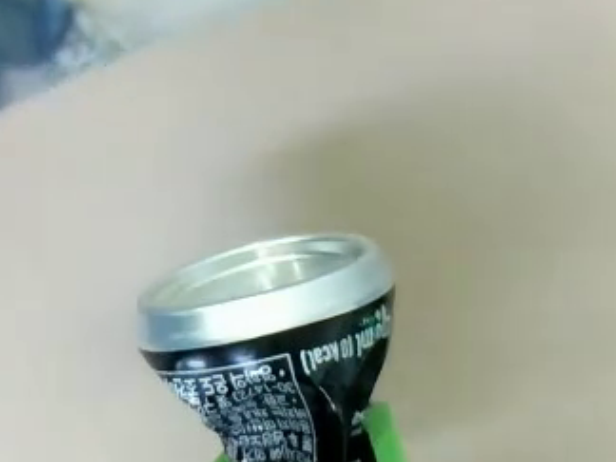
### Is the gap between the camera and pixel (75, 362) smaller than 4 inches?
no

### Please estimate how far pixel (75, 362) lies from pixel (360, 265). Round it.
roughly 6 inches

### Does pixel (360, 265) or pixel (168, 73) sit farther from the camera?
pixel (168, 73)

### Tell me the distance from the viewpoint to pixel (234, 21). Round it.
roughly 9 inches

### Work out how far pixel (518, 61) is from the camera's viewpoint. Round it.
roughly 8 inches

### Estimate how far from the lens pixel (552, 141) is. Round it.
roughly 9 inches

